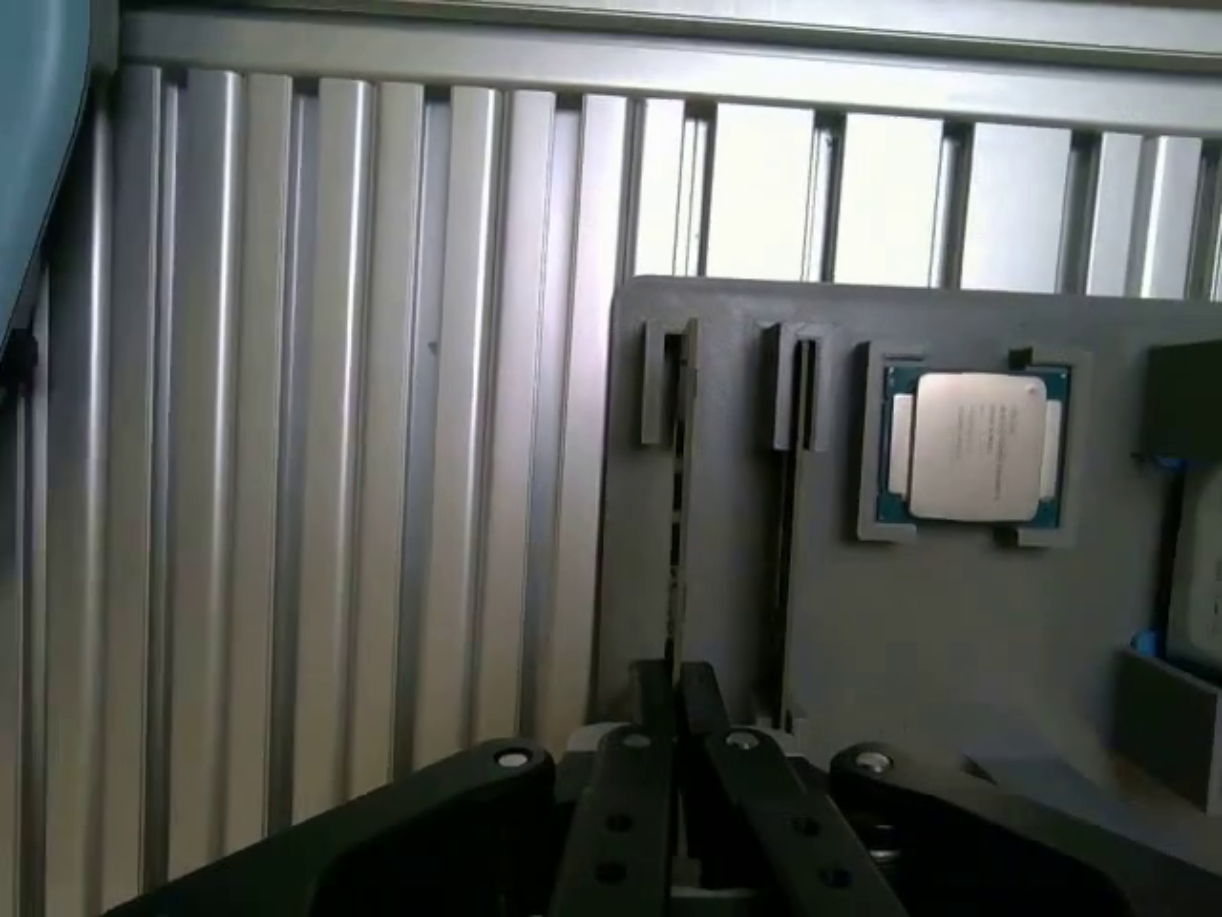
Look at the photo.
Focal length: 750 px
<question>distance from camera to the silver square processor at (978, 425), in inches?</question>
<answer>8.3</answer>
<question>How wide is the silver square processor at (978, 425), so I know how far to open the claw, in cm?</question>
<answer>3.8</answer>
